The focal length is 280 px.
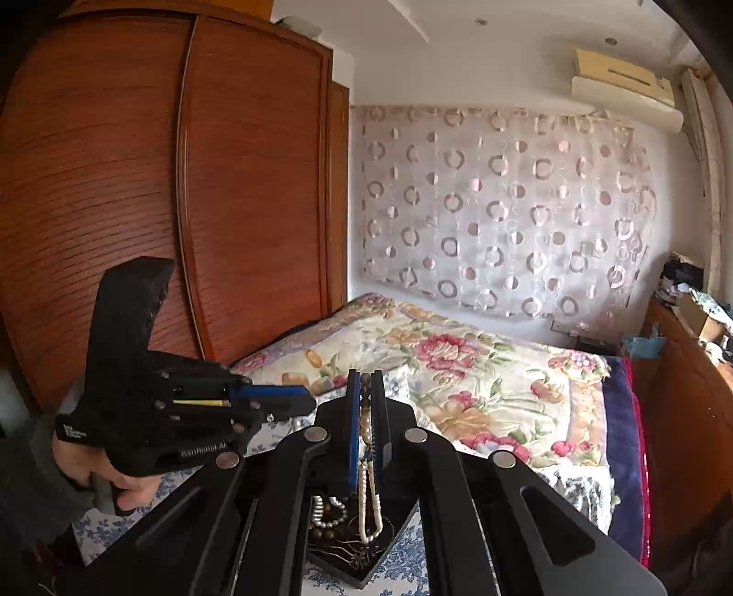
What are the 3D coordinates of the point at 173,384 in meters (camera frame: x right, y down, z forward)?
(-0.130, 0.051, 0.154)

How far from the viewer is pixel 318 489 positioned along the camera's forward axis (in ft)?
0.21

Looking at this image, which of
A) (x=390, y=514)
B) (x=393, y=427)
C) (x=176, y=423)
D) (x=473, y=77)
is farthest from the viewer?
(x=473, y=77)

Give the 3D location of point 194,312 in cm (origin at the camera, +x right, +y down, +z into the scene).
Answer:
(-58.7, 1.1, 85.0)

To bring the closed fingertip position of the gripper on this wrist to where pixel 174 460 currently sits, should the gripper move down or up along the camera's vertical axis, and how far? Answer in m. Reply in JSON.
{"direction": "down", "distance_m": 0.036}

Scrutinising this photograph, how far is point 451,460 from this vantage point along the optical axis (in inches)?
2.59

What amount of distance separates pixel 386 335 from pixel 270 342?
1.719 feet

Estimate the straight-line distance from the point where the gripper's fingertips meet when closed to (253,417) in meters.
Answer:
0.08

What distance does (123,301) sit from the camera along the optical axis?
8.8 cm

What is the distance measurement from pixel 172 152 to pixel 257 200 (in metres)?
0.40

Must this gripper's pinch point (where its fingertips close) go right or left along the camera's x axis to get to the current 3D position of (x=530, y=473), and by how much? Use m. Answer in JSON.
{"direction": "right", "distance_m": 0.044}

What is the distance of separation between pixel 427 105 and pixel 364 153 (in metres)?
0.66

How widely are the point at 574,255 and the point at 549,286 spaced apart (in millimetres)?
285

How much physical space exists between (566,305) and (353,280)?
1.77m

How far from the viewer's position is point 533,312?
1.76 metres

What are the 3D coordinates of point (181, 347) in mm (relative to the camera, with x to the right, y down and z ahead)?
(-658, 136, 852)

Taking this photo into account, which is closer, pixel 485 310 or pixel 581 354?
pixel 581 354

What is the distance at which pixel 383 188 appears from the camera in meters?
2.07

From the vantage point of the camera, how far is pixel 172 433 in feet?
0.36

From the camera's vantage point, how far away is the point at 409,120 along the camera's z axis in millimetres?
1759

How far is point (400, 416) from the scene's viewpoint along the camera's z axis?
91 mm

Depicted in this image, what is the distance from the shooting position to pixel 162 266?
0.13 m

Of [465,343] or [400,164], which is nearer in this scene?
[465,343]

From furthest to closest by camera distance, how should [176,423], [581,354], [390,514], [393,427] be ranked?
[581,354] > [390,514] > [176,423] > [393,427]

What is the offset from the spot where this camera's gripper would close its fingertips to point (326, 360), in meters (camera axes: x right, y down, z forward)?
(-0.143, 0.152, 0.906)

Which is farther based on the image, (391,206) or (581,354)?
(391,206)

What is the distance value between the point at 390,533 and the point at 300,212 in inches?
47.59
